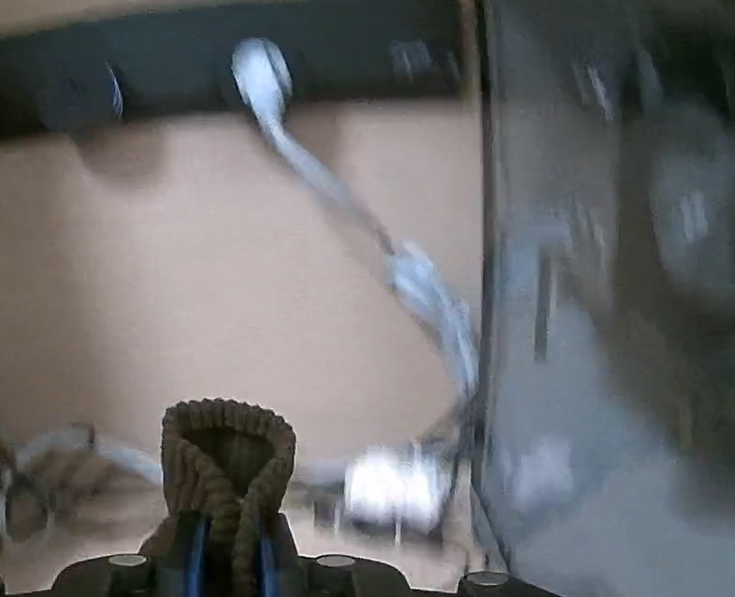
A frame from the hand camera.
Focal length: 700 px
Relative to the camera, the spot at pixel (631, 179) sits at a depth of 10.5 inches.
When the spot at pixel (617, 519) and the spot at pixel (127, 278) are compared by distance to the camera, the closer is the spot at pixel (617, 519).
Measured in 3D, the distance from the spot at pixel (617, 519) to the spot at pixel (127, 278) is 14.5 inches.
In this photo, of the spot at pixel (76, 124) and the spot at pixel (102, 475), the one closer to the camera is the spot at pixel (76, 124).
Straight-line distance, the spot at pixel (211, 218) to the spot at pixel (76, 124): 4.7 inches.
